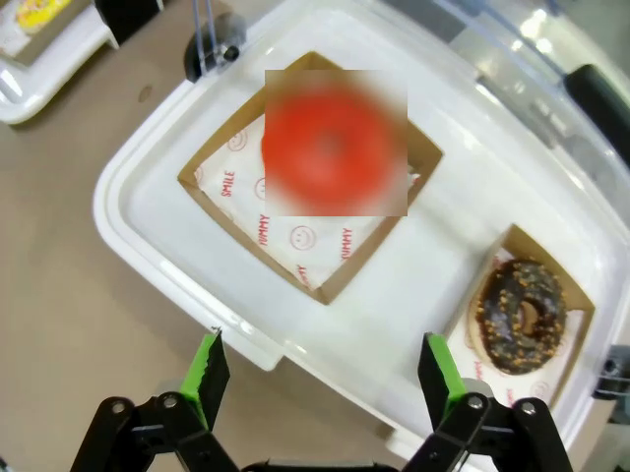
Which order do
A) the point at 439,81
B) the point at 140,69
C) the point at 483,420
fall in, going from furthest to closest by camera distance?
1. the point at 439,81
2. the point at 140,69
3. the point at 483,420

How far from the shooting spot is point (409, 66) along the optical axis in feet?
0.949

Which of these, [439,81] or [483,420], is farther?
[439,81]

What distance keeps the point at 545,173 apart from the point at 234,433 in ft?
1.181

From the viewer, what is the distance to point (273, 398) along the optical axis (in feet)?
0.779

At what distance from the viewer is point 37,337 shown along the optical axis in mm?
217

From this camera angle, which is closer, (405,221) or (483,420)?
(483,420)

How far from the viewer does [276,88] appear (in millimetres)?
242

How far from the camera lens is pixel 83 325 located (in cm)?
22.5

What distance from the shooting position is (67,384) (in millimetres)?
216

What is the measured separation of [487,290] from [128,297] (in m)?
0.263

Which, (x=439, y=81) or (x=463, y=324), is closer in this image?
(x=463, y=324)

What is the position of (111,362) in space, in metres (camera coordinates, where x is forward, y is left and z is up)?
(0.225, 0.152, -0.088)

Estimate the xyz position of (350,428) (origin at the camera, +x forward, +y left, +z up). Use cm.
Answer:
(24.1, -2.6, -13.8)

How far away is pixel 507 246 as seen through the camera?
25.8 cm

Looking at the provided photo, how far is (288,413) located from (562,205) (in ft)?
1.038

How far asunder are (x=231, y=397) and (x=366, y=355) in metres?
0.102

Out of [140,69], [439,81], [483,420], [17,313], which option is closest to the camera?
[483,420]

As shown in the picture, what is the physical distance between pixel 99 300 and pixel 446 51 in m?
0.363

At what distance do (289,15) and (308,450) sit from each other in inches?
14.13

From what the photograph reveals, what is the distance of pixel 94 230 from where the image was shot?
0.238 meters

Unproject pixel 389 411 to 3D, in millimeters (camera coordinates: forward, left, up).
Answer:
(233, -53, -121)

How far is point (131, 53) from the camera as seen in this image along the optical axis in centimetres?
26.3
